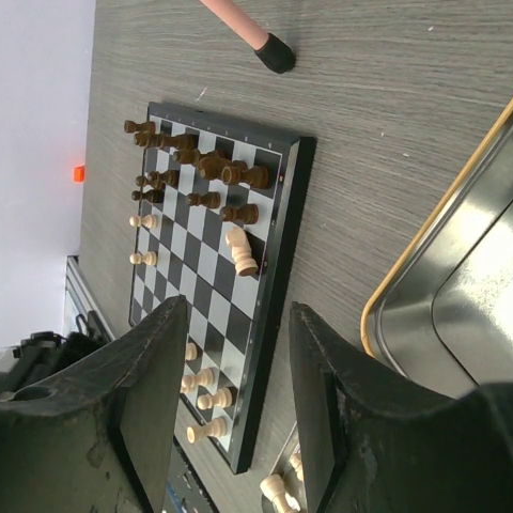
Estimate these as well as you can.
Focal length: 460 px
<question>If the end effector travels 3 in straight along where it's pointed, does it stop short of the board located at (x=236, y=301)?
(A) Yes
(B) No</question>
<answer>A</answer>
